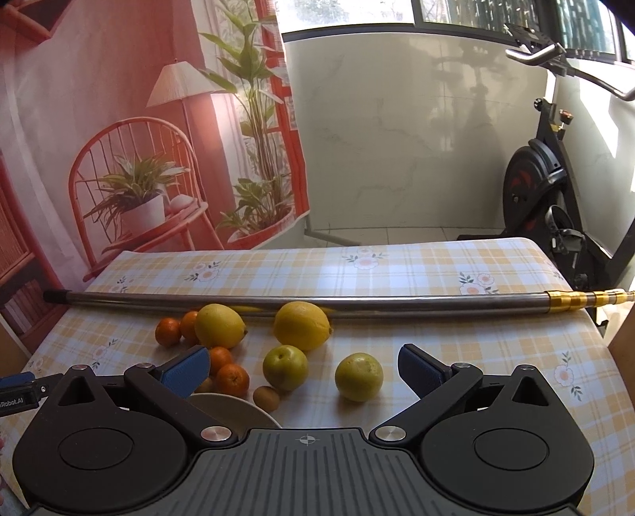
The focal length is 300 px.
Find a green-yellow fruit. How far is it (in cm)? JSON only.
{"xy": [285, 367], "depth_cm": 27.6}
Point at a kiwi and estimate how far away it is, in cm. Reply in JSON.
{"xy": [266, 398], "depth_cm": 27.0}
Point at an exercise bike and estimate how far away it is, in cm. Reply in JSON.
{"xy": [544, 191], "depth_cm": 73.5}
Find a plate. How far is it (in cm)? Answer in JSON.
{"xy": [234, 407], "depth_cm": 26.2}
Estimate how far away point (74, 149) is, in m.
0.528
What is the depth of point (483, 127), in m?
1.064
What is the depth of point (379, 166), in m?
1.279
